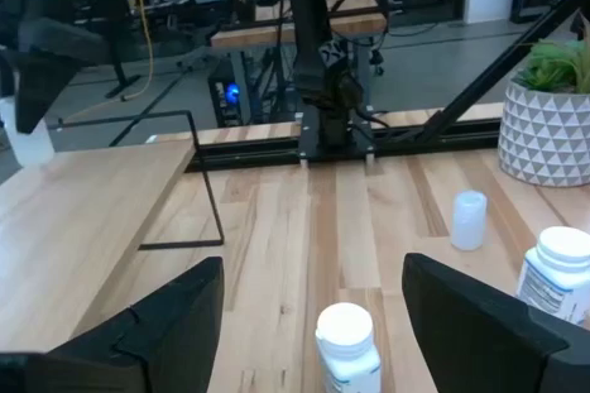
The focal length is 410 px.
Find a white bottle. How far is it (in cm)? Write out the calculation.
Position in the image: (344, 332)
Edges: (323, 365), (379, 355)
Size in the image = √((379 - 323)² + (365 - 355)²) = 57 px
Actual size ≈ 4.1 cm
Depth = focal length · actual size / size in the image = 410 · 4.1 / 57 = 29.5 cm
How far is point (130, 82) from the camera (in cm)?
438.9
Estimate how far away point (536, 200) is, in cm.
52.0
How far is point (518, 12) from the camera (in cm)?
445.2
